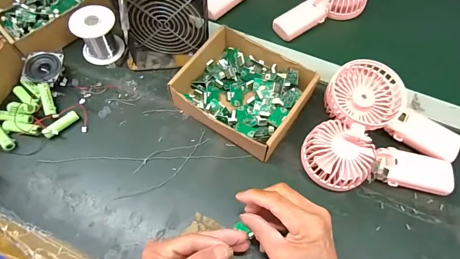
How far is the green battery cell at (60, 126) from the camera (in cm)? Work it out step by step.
Endpoints: (44, 136), (77, 114)
Actual span ≈ 5.7 cm
Span in pixels = √((77 − 44)² + (136 − 114)²) = 40 px
Focal length ≈ 320 px
Distance from the camera = focal length × actual span ÷ span in pixels = 320 × 5.7 ÷ 40 = 45.6 cm
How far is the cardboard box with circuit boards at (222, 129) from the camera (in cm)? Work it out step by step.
Endpoints: (191, 57), (295, 120)
Actual span ≈ 17.5 cm
Span in pixels = √((295 − 191)² + (120 − 57)²) = 122 px
Distance from the camera = focal length × actual span ÷ span in pixels = 320 × 17.5 ÷ 122 = 45.9 cm
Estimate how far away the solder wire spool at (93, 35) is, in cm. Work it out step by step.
Endpoints: (84, 6), (114, 63)
Actual span ≈ 10.0 cm
Span in pixels = √((114 − 84)² + (63 − 6)²) = 64 px
Distance from the camera = focal length × actual span ÷ span in pixels = 320 × 10.0 ÷ 64 = 50.0 cm
